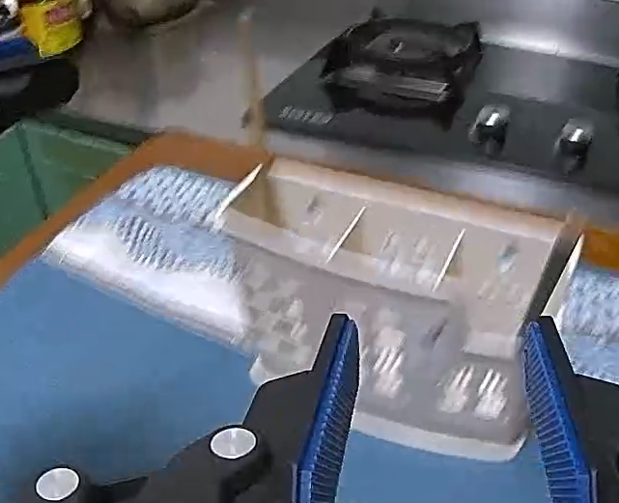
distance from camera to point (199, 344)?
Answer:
about 0.450 m
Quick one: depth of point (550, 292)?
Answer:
about 0.292 m
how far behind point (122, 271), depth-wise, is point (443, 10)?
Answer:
about 0.481 m
